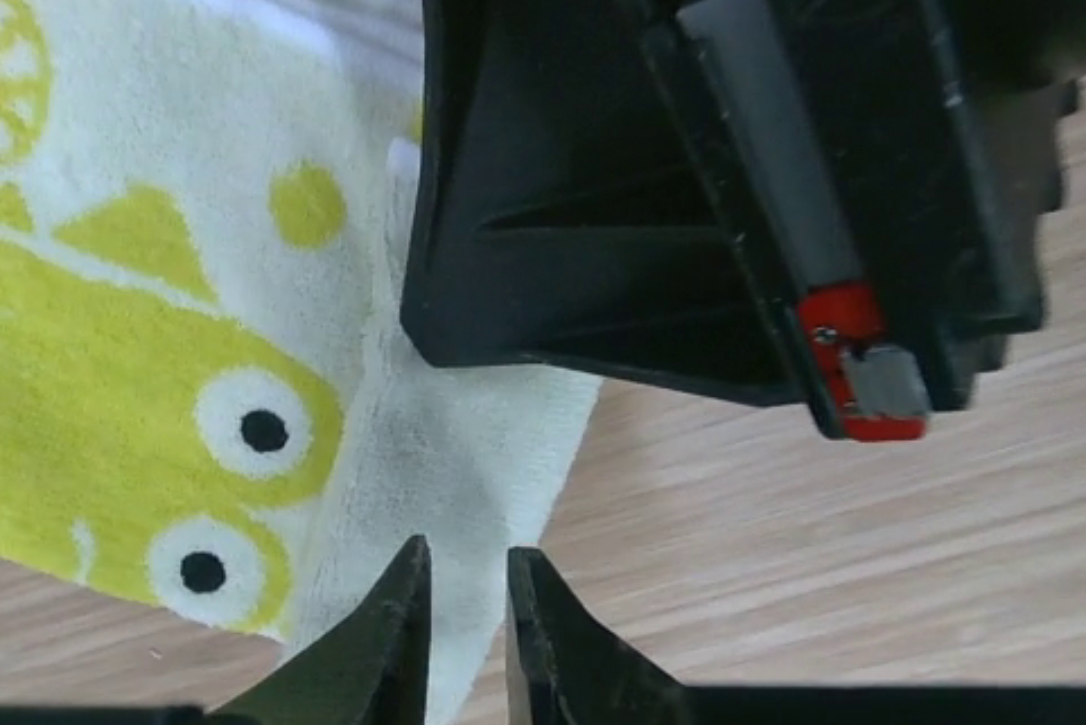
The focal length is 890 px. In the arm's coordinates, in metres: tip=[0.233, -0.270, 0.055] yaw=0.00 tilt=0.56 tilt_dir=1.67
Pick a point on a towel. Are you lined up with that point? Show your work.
Towel: pixel (93, 170)
Where the gripper would land: (486, 490)
Offset right in the image ≈ -0.070 m
Offset up in the image ≈ 0.063 m
Image right, in the arm's axes = (cos(yaw), sin(yaw)) = (cos(0.00), sin(0.00)) = (1.000, 0.000)
Image up, in the arm's axes = (-sin(yaw), cos(yaw)) = (0.000, 1.000)
Move = offset right · image right + offset up · image up = -0.070 · (1.000, 0.000) + 0.063 · (0.000, 1.000) = (-0.070, 0.063) m
Target = tip + move = (0.233, -0.270) + (-0.070, 0.063) = (0.163, -0.207) m
Length of the move = √((-0.070)² + 0.063²) = 0.094 m
Lined up (within 0.02 m)? 0.094 ≥ 0.02, so no
